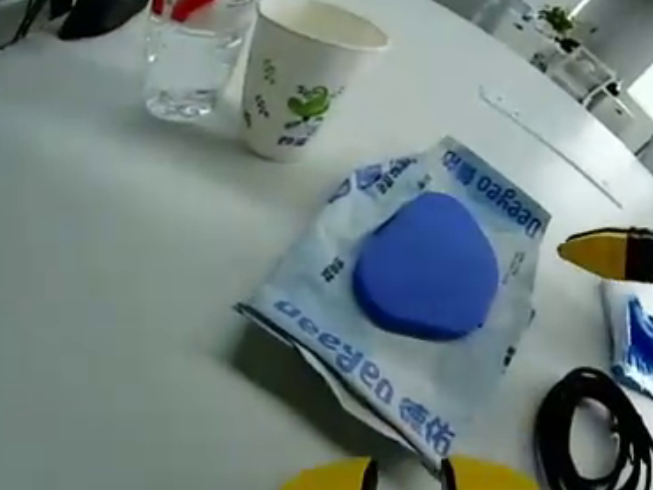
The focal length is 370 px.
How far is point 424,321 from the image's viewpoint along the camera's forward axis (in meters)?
0.164

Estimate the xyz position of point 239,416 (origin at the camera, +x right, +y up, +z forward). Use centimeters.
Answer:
(-3.4, -6.0, 12.3)

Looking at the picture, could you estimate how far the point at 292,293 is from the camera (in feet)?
0.476

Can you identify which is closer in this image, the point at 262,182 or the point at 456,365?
the point at 456,365

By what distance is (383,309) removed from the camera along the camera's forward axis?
16.1 cm

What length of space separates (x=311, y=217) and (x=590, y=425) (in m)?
0.214

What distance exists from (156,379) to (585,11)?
22.517 feet

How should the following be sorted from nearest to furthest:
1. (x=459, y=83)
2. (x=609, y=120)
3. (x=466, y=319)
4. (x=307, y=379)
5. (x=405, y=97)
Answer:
(x=307, y=379) → (x=466, y=319) → (x=405, y=97) → (x=459, y=83) → (x=609, y=120)

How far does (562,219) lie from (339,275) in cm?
27.0

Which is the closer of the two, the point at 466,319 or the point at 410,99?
the point at 466,319

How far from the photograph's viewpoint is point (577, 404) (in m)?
0.177

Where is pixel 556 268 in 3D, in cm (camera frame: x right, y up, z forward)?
(18.1, -1.5, 25.5)

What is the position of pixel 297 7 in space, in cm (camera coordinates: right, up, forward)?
(-2.4, 13.2, 17.8)

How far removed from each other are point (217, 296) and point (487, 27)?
109.7 centimetres

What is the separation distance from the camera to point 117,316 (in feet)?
0.424

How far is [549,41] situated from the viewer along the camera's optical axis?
2.504m

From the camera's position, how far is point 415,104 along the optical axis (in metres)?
0.326

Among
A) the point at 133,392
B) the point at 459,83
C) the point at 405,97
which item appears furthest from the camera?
the point at 459,83

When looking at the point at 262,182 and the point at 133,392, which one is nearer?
the point at 133,392

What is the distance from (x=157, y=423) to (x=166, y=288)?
0.178 ft

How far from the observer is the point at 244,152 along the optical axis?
0.206 meters

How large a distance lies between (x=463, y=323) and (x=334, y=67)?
0.139 meters

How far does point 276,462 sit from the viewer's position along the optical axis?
11.6 centimetres
